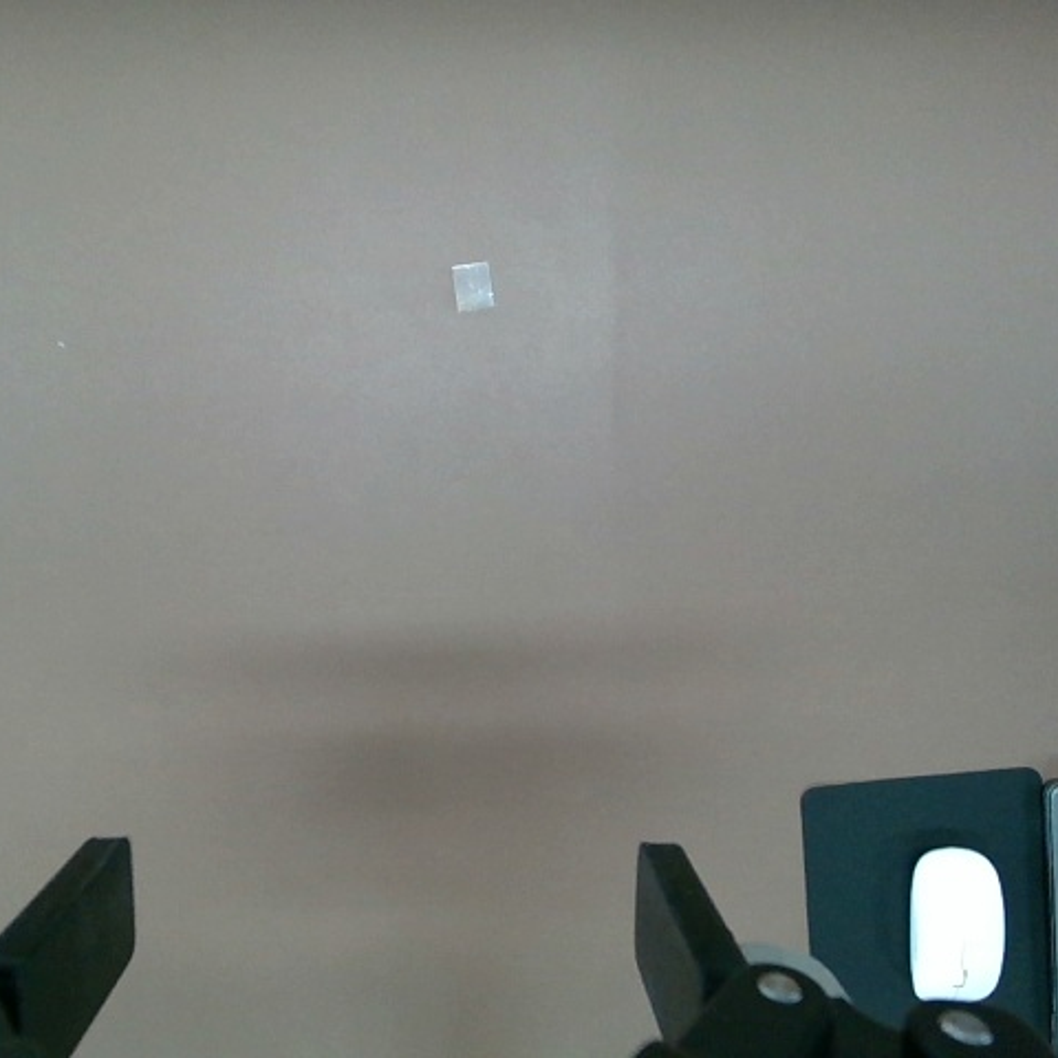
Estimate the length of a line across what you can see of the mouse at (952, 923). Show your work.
Real size ≈ 5.9 cm
Opposite edges: (911, 923), (1003, 923)
Size in the image = 1003 - 911 = 92 px
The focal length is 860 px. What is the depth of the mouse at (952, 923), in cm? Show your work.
Distance from the camera = focal length × real size / size in the image = 860 × 5.9 / 92 = 55.2 cm
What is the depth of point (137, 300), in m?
0.568
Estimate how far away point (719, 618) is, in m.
0.576
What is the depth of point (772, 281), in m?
0.550
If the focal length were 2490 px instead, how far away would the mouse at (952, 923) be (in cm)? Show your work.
Distance from the camera = focal length × real size / size in the image = 2490 × 5.9 / 92 = 159.7 cm
